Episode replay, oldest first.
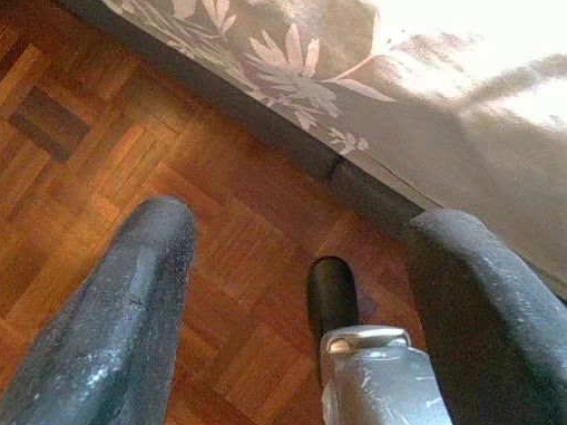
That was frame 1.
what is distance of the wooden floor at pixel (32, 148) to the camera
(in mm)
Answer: I'd say 735 mm.
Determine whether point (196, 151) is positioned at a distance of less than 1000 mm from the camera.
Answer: yes
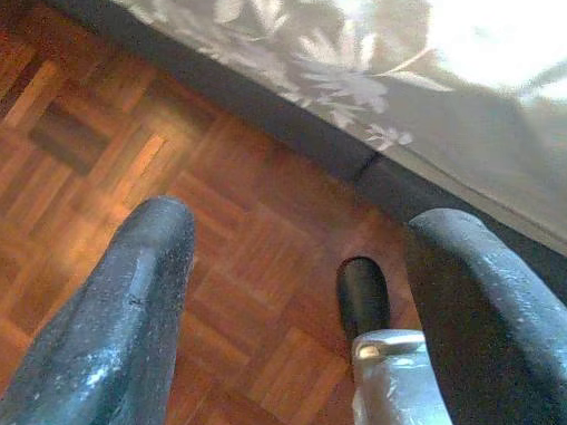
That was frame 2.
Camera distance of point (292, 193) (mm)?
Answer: Around 715 mm.
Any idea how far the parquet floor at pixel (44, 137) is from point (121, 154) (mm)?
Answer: Just about 142 mm.
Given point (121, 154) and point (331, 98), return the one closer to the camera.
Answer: Point (331, 98), it seems.
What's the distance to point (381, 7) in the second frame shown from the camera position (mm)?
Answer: The depth is 298 mm.
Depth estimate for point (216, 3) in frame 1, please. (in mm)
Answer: It's about 323 mm away.
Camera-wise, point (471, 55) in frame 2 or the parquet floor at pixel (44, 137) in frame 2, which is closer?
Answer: Point (471, 55) in frame 2 is the nearer one.
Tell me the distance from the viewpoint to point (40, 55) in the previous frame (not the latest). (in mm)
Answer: 749 mm.
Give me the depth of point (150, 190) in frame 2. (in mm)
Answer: About 727 mm from the camera.
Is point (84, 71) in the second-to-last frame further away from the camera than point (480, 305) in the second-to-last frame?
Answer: yes
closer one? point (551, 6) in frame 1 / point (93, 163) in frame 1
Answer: Point (551, 6) in frame 1, I think.
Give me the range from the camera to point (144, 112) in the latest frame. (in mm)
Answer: Its depth is about 740 mm.
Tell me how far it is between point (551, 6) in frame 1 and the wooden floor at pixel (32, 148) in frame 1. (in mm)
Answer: I'd say 747 mm.
